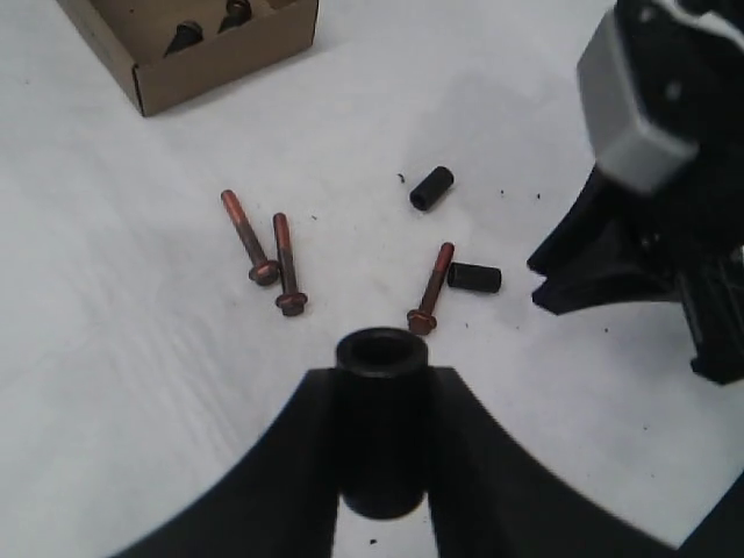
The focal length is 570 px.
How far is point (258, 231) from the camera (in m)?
0.385
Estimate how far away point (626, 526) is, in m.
0.065
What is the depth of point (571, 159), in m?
0.478
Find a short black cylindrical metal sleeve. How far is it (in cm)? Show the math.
Pixel: (381, 465)
Endpoints: (382, 328), (382, 520)
Apparent size = 520 - 328 = 192 px
Real size ≈ 3.7 cm
Distance = focal length * real size / apparent size = 570 * 3.7 / 192 = 11.0 cm
